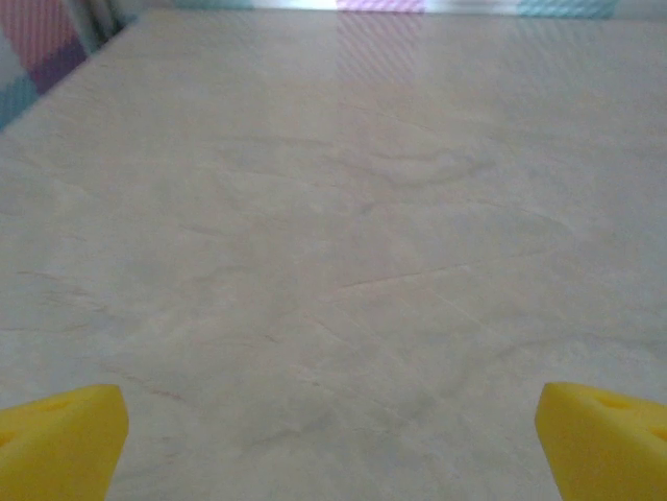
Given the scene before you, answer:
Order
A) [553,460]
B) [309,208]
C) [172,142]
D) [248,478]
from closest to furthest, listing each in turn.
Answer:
[553,460] < [248,478] < [309,208] < [172,142]

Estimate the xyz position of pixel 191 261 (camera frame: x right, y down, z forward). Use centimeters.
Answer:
(-6.5, 0.5, 19.6)

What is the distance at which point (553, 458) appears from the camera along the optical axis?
3.51 inches

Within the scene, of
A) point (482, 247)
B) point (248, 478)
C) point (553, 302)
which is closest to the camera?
point (248, 478)

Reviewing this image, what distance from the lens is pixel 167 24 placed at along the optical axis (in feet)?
1.31

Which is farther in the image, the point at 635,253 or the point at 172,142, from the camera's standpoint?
the point at 172,142

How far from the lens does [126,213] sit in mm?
219

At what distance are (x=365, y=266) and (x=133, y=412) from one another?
0.11m

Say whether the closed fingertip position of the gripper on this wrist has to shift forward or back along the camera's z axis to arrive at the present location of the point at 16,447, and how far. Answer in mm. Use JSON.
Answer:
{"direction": "back", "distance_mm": 27}

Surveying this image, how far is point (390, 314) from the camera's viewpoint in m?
0.17

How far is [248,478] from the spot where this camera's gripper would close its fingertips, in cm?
6.2

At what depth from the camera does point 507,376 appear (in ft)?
0.51

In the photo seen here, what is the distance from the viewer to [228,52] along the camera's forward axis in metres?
0.35

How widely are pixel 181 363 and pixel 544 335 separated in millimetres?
146

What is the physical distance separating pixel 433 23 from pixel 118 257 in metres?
0.35

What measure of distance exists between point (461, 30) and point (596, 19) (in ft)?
0.43

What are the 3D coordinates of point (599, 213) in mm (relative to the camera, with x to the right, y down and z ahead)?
(141, -20, 210)

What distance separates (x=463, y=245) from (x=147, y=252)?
154 millimetres

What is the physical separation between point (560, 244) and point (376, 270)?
3.58 inches

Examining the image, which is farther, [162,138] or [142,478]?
[162,138]

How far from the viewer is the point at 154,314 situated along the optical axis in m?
0.18

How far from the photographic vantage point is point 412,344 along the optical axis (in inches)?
6.45

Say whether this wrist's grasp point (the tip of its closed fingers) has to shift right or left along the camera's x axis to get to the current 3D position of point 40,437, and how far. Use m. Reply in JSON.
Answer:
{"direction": "left", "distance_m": 0.050}

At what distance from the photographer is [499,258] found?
19.2 centimetres

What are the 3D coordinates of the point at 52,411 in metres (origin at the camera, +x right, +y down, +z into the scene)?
(-0.053, 0.031, 0.078)

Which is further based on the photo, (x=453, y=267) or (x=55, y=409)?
(x=453, y=267)

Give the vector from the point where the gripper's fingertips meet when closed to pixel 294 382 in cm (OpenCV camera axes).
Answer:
(-1.3, 1.4, 6.2)
